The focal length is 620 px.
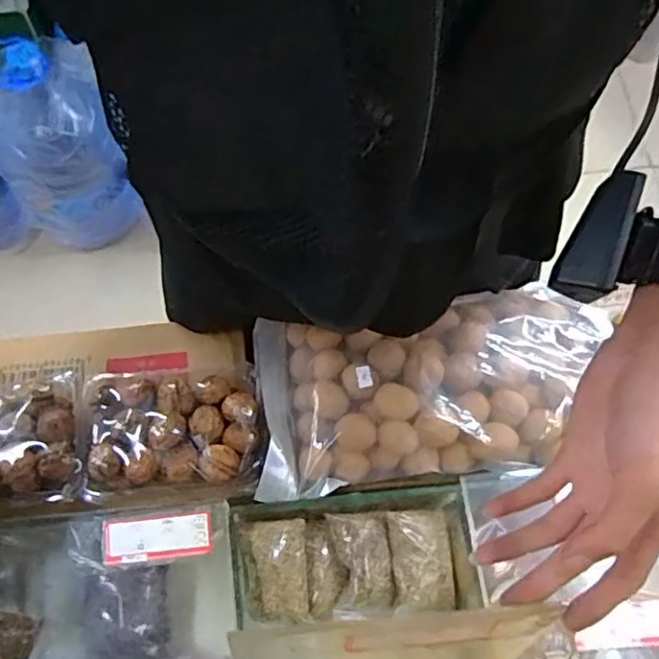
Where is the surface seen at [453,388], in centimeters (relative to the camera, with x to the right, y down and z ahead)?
(11.0, 5.6, 57.8)

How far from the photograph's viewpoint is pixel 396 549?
553mm

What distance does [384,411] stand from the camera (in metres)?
0.566

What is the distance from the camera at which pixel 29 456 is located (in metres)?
0.507

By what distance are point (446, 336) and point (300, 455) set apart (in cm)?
18.0

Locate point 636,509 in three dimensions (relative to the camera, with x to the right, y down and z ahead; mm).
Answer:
(155, 94, 328)

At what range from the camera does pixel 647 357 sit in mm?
349

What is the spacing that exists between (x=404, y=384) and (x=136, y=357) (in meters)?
0.269

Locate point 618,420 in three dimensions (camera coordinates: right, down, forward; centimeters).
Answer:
(15.4, 5.1, 35.2)

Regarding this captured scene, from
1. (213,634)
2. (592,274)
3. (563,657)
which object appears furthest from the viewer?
(213,634)

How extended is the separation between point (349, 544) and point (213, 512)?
0.126 m

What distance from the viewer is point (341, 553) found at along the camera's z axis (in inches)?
21.36

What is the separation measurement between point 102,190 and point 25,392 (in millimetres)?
765

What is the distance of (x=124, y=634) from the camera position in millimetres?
505

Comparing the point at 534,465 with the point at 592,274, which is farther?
the point at 534,465

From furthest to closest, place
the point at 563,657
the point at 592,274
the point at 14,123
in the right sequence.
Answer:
1. the point at 14,123
2. the point at 563,657
3. the point at 592,274

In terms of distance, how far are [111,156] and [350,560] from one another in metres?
0.922

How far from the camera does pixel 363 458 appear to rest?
558 millimetres

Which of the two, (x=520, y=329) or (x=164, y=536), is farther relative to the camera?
(x=520, y=329)

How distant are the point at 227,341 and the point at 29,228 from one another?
86.7 cm

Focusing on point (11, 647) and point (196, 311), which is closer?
point (11, 647)

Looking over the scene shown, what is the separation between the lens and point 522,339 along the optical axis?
59.2cm

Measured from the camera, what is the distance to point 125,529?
498 mm
